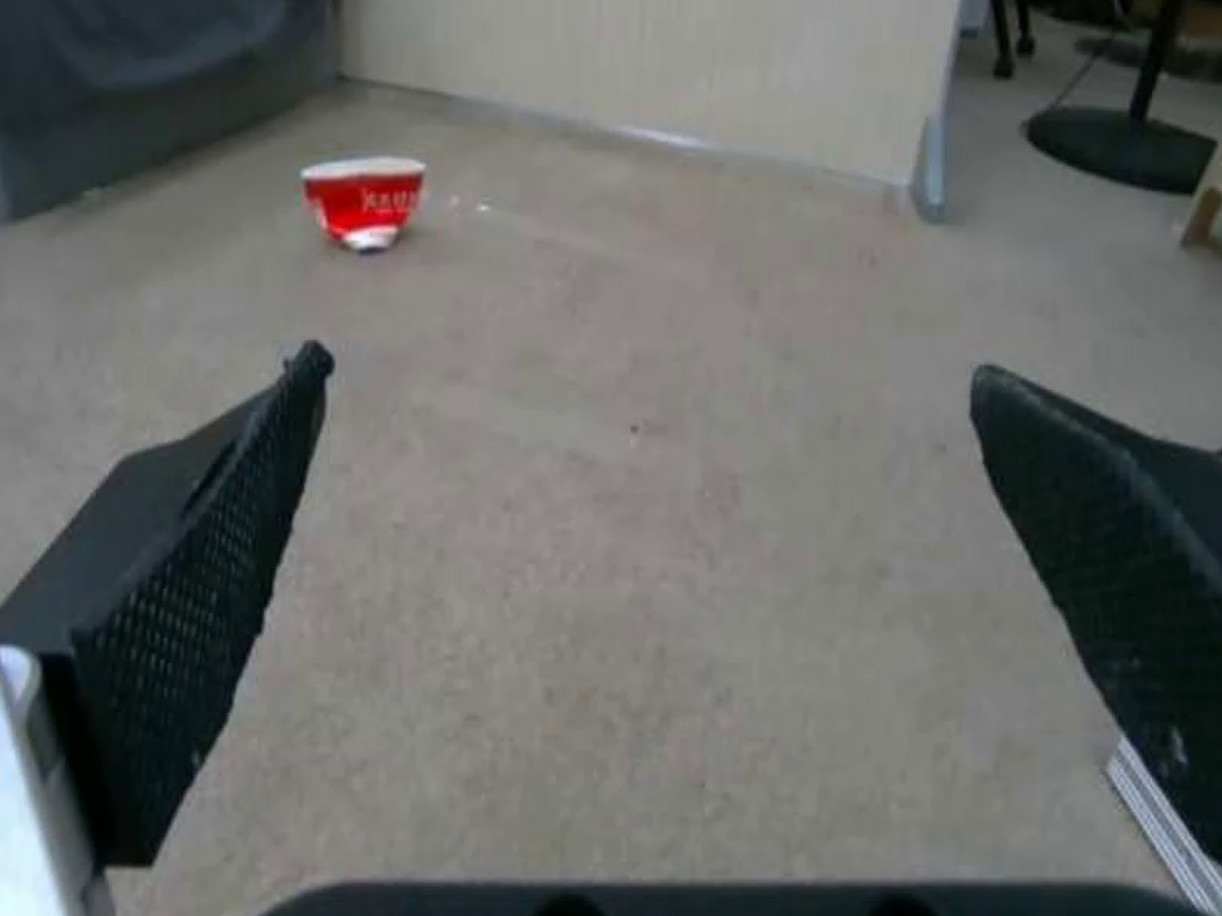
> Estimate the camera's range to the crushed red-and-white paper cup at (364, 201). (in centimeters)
98.9
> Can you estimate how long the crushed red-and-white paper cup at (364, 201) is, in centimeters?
13.9
